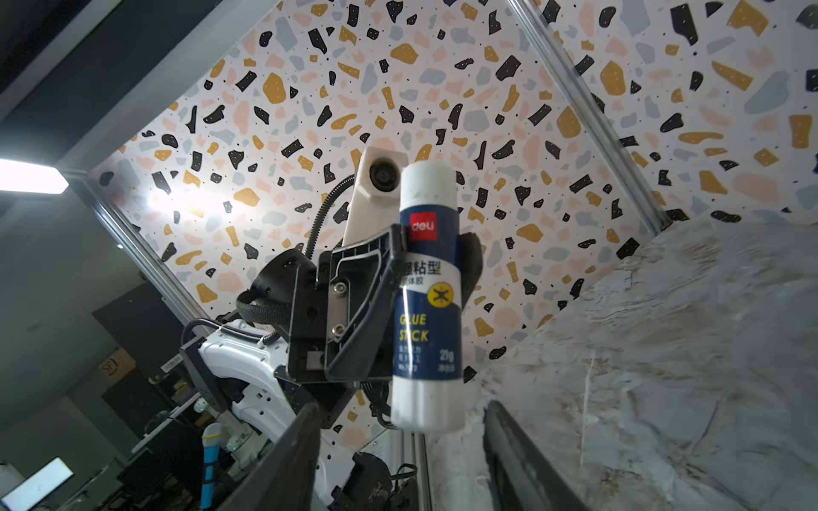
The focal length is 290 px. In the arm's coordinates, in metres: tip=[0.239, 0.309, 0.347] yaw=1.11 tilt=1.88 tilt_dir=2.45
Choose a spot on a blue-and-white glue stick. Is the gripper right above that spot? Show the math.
Blue-and-white glue stick: at (428, 318)
Spot straight below the gripper: (399, 416)
Error right in the picture: about 0.025 m
Error up in the picture: about 0.004 m
Picture right, in the arm's axes = (cos(yaw), sin(yaw)) = (cos(1.11), sin(1.11)) = (0.445, 0.896)
Picture up, in the arm's axes = (-sin(yaw), cos(yaw)) = (-0.896, 0.445)
Move = error right * picture right + error up * picture up = 0.025 * (0.445, 0.896) + 0.004 * (-0.896, 0.445) = (0.008, 0.024) m
Goal = tip + move = (0.239, 0.309) + (0.008, 0.024) = (0.247, 0.333) m
Distance to move = sqrt(0.008^2 + 0.024^2) = 0.025 m
Lined up (within 0.02 m)? 0.025 >= 0.02, so no
